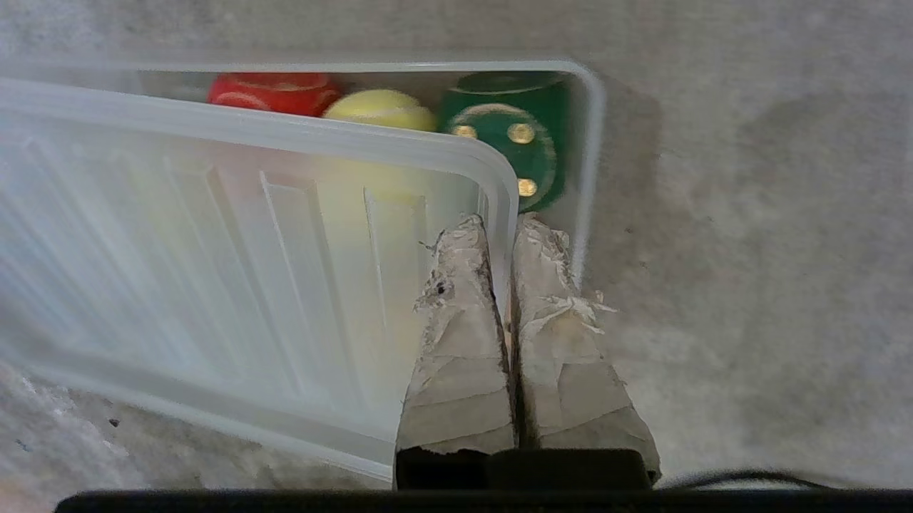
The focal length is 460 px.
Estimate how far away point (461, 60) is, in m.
0.206
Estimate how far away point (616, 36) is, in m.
0.186
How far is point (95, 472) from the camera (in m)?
0.571
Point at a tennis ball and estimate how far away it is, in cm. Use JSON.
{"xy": [381, 109], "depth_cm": 18.5}
